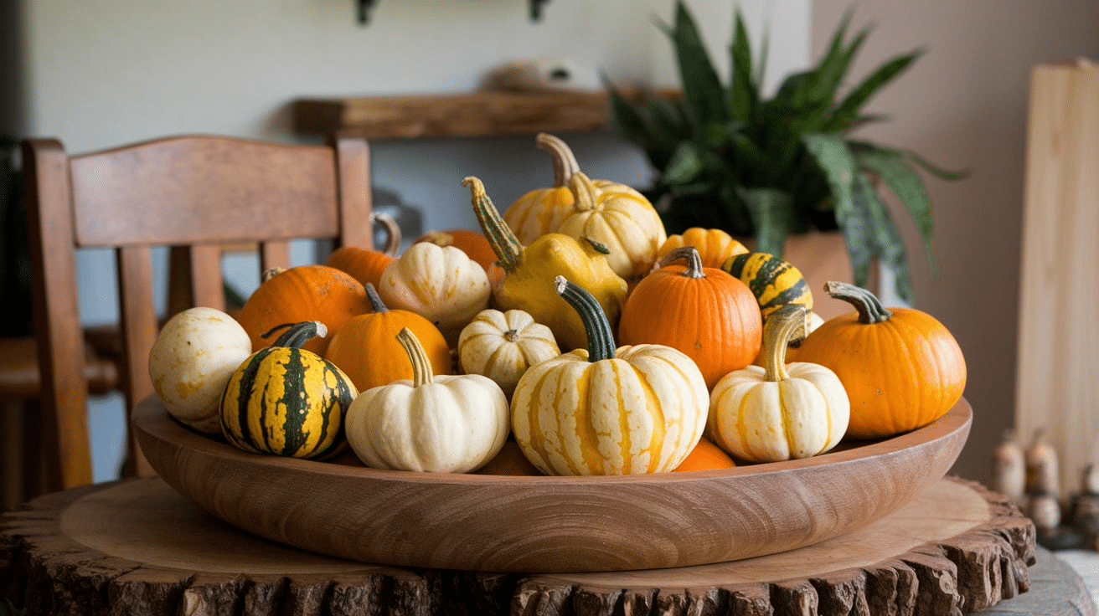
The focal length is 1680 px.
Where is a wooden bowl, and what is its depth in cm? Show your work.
Location: (549, 502)
Endpoints: (186, 495), (951, 462)
Size in pixels = √((951 − 186)² + (495 − 462)²) = 766 px
Real size ≈ 39.8 cm
Depth = focal length × real size / size in pixels = 1680 × 39.8 / 766 = 87.3 cm
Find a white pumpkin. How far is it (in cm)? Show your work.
Location: (428, 419)
Endpoints: (344, 424), (507, 418)
Size in pixels = √((507 − 344)² + (424 − 418)²) = 163 px
Real size ≈ 8.7 cm
Depth = focal length × real size / size in pixels = 1680 × 8.7 / 163 = 89.7 cm
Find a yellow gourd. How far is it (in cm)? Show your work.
Location: (543, 271)
Endpoints: (464, 183), (616, 326)
Size in pixels = √((616 − 464)² + (326 − 183)²) = 209 px
Real size ≈ 12.7 cm
Depth = focal length × real size / size in pixels = 1680 × 12.7 / 209 = 102.1 cm
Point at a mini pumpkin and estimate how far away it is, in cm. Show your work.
Location: (608, 403)
Endpoints: (511, 401), (707, 408)
Size in pixels = √((707 − 511)² + (408 − 401)²) = 196 px
Real size ≈ 10.4 cm
Depth = focal length × real size / size in pixels = 1680 × 10.4 / 196 = 89.1 cm
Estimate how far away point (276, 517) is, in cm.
90.0
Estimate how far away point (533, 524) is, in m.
0.853
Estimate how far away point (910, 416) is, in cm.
96.1
